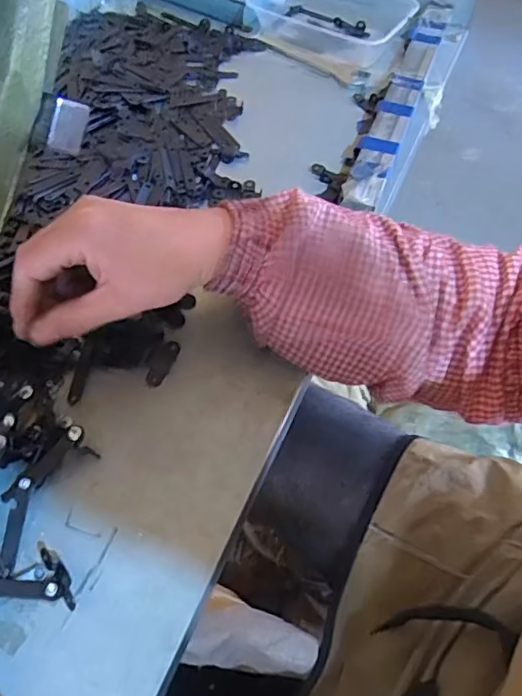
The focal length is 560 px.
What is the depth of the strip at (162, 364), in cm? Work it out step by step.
Opposite edges: (173, 340), (148, 386)
Real span ≈ 3.5 cm
Span in the image = sqrt((173 - 148)^2 + (386 - 340)^2) = 52 px
Distance from the camera = focal length * real span / span in the image = 560 * 3.5 / 52 = 37.7 cm
